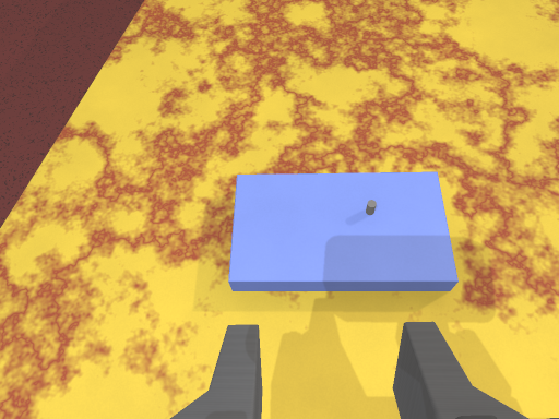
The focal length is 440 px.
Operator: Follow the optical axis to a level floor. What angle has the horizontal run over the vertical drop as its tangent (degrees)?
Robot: Roughly 30°
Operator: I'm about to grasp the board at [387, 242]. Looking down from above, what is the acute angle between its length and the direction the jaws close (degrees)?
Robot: Roughly 2°
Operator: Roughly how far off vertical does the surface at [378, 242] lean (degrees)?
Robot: Roughly 90°
